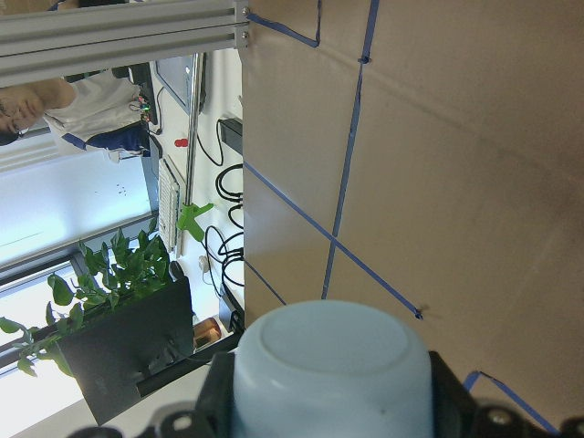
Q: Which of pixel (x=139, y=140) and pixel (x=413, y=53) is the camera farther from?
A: pixel (x=139, y=140)
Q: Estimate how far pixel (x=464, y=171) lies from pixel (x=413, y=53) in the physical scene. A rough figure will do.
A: approx. 12 cm
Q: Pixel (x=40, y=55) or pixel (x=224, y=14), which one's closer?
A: pixel (x=40, y=55)
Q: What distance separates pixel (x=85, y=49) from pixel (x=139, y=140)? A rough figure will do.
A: approx. 116 cm
